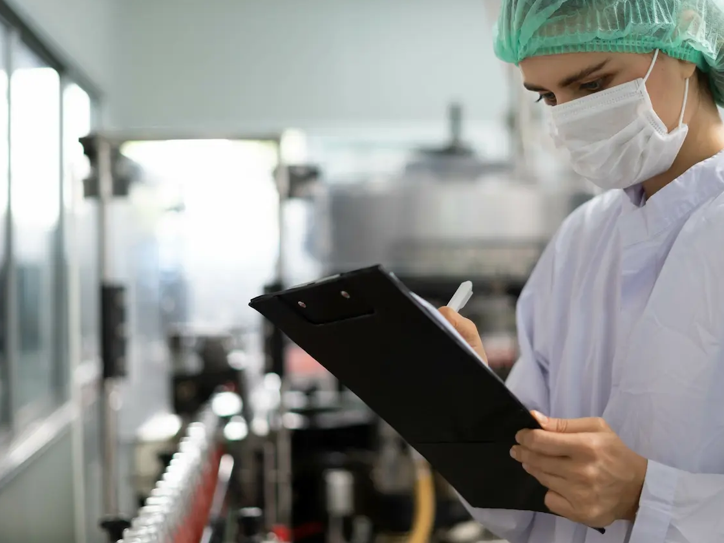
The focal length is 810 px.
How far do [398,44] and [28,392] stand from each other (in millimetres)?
2698

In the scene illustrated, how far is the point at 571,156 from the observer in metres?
0.97

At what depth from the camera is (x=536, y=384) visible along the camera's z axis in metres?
1.07

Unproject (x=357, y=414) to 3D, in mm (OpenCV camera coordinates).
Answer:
(-16, 502, 2844)

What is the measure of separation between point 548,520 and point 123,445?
5.52 ft

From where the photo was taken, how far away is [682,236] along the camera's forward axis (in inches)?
34.3

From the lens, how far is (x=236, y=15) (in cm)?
449

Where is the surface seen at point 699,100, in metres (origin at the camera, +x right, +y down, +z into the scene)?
(0.40, -0.20, 0.95)

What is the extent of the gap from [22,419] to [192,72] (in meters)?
2.26

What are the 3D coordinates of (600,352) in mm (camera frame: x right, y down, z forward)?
(285, 97, 954)

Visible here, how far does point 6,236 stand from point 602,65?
7.15ft

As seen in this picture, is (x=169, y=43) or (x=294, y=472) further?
(x=169, y=43)

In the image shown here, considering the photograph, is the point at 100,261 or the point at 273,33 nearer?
the point at 100,261

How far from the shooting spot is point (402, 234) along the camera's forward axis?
3.10m

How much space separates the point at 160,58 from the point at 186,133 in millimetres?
2639

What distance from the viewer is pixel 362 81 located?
4.54m

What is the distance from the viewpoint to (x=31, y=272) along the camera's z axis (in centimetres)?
315

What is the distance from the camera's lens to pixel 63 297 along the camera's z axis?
11.4 ft

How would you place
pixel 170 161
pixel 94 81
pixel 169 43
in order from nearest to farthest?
1. pixel 170 161
2. pixel 94 81
3. pixel 169 43

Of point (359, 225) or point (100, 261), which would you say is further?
point (359, 225)

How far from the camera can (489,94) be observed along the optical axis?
4599 mm

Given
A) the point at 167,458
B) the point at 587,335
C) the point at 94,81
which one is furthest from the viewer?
the point at 94,81

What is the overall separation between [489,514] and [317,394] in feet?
7.28
